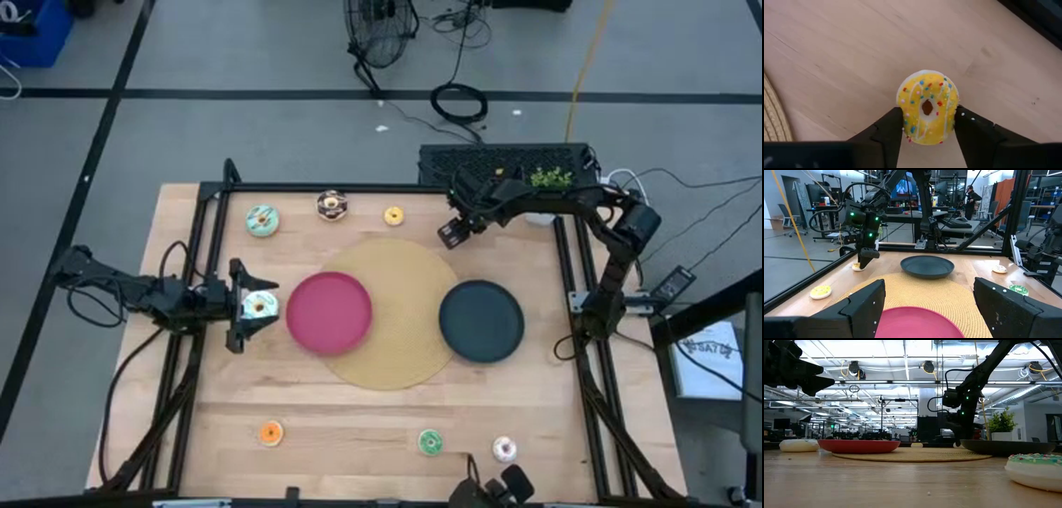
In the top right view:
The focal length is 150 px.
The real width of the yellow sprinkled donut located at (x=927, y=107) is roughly 3.6 cm.
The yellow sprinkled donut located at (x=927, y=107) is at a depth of 9.7 cm.
